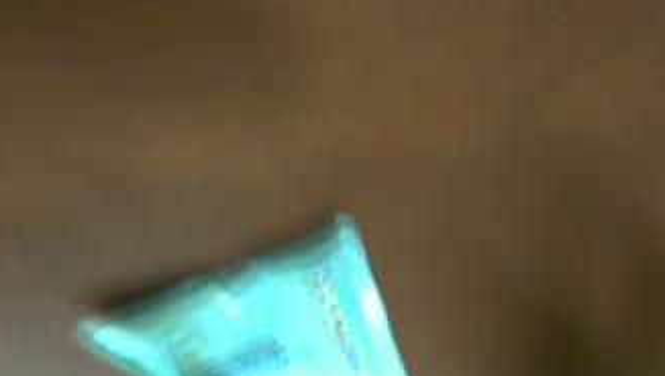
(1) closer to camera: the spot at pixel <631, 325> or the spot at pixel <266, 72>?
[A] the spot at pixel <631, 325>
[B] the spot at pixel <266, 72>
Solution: [B] the spot at pixel <266, 72>
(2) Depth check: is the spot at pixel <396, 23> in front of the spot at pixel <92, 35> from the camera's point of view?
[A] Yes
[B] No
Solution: [B] No
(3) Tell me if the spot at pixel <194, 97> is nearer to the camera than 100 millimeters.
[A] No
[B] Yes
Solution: [A] No
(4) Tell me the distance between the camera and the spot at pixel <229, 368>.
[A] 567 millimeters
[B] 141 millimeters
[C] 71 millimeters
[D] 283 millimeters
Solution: [D] 283 millimeters
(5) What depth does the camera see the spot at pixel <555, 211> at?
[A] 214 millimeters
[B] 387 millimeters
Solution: [B] 387 millimeters
